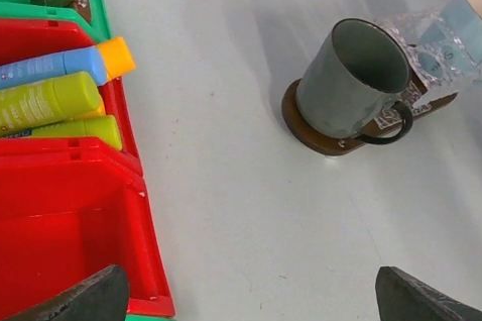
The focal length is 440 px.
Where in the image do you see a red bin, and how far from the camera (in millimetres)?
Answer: <6, 154>, 282 millimeters
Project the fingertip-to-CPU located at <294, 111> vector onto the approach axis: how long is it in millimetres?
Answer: I'd need a view that shows the CPU, and this one doesn't.
